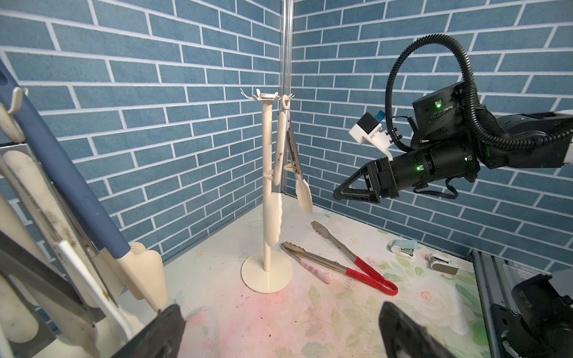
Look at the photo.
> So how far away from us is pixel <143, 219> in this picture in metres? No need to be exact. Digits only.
0.50
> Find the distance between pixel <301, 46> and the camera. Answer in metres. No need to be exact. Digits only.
0.73
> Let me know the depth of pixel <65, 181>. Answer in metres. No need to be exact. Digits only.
0.17
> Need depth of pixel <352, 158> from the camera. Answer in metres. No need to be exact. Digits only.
0.77
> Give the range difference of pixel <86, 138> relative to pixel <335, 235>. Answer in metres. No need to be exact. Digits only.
-0.30
